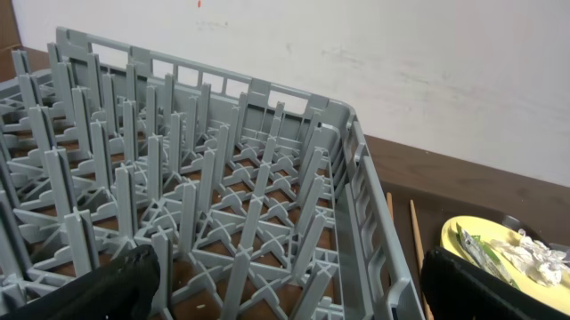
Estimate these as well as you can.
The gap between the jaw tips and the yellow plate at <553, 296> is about forty-three centimetres.
